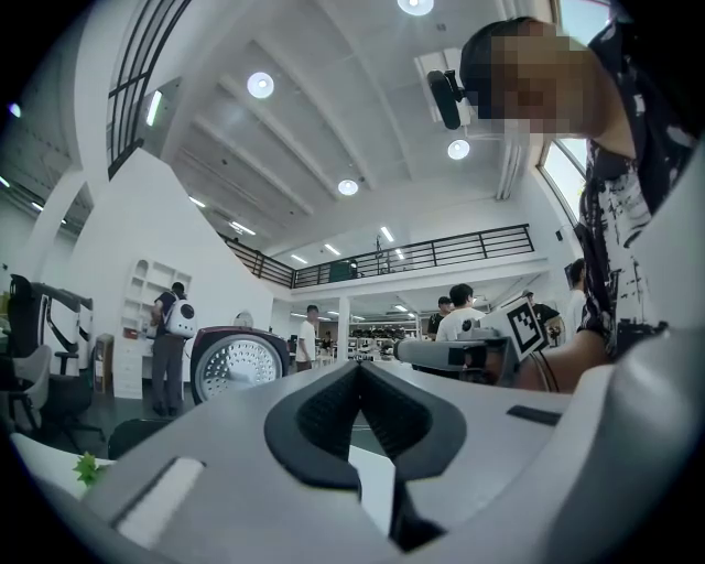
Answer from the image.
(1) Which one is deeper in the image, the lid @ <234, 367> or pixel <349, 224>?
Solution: pixel <349, 224>
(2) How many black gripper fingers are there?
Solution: There are two black gripper fingers.
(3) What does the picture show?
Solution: It shows a fisheye view from a gripper in a large, bright indoor workspace with several people in it.
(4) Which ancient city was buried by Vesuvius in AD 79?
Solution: Pompeii
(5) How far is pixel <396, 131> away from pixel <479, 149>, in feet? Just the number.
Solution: 8.3
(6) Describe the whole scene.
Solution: A gripper with dark jaws fills the foreground of a wide, white hall with a railed upper level and ceiling lights. A person in a patterned shirt and dark cap is close by on the right, near a black-and-white square marker. Other people stand further back, and there are chairs and shelves on the left.
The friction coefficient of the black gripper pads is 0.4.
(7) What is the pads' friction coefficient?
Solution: The friction coefficient of the pads is 0.4.
